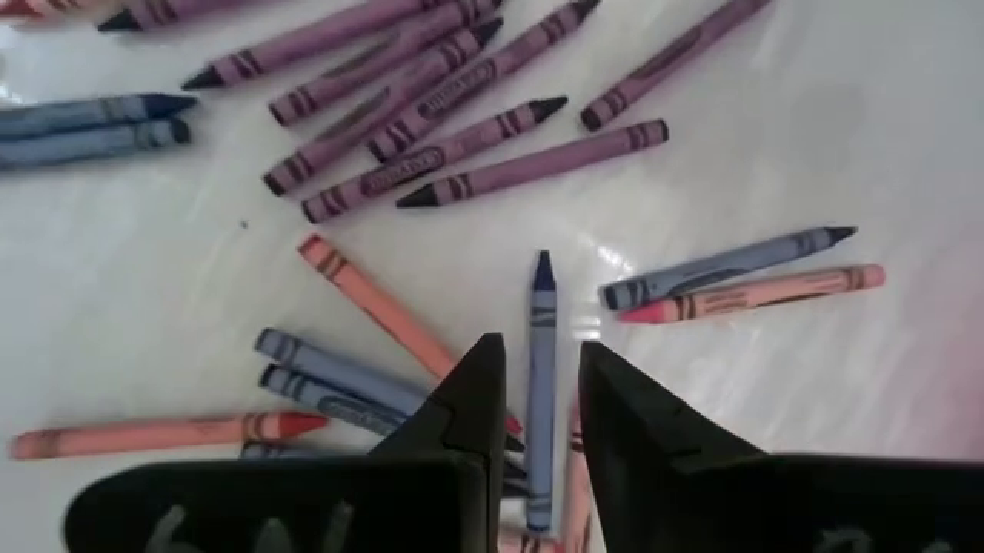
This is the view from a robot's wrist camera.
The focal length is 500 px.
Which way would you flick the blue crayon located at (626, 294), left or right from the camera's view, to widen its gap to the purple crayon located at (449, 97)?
right
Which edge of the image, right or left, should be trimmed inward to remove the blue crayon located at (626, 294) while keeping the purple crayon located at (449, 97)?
right
